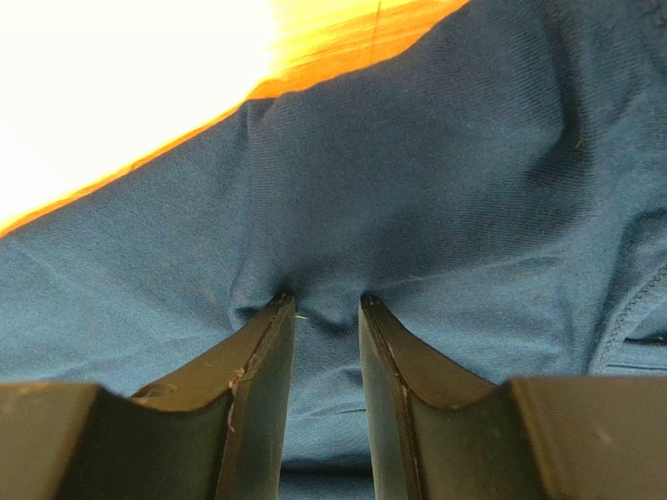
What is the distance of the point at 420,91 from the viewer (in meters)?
0.102

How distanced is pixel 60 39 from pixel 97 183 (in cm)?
3.6

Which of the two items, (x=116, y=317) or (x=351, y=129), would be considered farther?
(x=116, y=317)

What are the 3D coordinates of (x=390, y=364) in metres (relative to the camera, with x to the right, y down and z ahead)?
(0.011, 0.022, 0.086)

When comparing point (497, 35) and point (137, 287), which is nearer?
point (497, 35)

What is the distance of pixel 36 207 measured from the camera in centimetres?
12.7

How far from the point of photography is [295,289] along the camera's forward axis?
0.446ft

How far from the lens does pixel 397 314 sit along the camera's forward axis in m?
0.144

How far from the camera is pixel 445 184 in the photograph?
0.115 metres

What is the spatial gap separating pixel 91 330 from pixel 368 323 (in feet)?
0.326

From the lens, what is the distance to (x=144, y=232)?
128 millimetres

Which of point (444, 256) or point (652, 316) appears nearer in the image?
point (444, 256)

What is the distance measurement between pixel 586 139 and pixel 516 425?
96mm

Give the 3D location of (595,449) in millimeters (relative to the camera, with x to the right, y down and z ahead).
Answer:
(18, 14, 31)

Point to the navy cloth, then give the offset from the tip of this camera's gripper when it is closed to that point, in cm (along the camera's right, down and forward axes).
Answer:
[428, 157], offset (2.7, -4.0, -3.8)

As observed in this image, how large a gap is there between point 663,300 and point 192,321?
0.145 metres

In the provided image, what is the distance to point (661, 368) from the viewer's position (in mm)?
161

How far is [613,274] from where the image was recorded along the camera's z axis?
13.3 centimetres
